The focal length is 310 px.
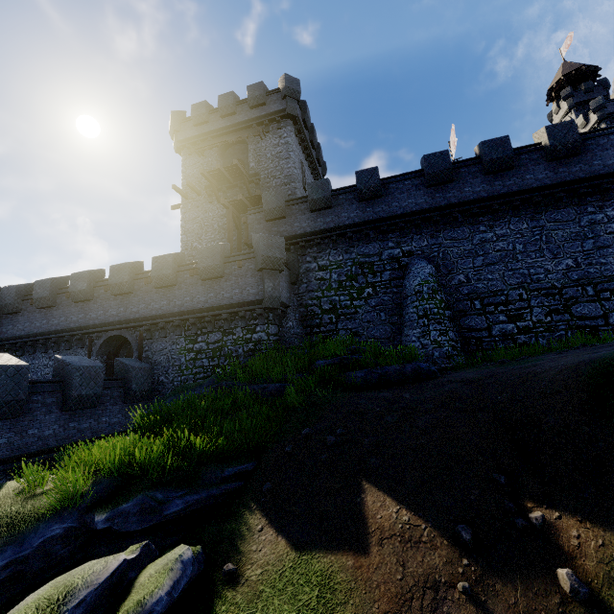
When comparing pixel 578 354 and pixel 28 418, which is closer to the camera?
pixel 578 354

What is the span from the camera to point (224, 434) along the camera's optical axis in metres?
9.10

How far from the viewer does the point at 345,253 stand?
61.1 feet

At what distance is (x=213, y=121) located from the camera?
2519cm

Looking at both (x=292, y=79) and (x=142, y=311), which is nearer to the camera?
(x=142, y=311)

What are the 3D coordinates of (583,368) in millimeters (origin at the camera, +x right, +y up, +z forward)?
(5892, -1317, 6535)

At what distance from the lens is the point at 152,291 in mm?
17844

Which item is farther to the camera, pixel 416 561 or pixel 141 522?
pixel 141 522

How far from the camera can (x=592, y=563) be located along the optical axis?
436 centimetres

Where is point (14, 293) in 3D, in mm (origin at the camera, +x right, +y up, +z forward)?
(-19165, 913, 20141)

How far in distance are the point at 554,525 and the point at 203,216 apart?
82.5 feet

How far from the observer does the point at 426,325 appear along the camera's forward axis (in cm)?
1523

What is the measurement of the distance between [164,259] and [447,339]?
15.6 metres

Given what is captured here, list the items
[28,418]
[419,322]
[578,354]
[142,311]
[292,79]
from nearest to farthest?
1. [578,354]
2. [28,418]
3. [419,322]
4. [142,311]
5. [292,79]

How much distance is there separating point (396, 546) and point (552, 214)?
59.0ft

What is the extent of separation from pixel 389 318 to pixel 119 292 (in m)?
15.8

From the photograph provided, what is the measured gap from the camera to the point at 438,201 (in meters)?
17.2

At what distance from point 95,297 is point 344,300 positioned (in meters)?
15.3

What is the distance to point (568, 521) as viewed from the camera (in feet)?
15.8

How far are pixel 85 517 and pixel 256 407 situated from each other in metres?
4.85

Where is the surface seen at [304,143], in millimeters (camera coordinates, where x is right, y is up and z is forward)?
(-207, 14095, 26453)

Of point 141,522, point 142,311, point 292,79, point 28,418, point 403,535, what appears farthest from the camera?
point 292,79

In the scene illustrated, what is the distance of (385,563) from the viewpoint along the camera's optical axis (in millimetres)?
4949
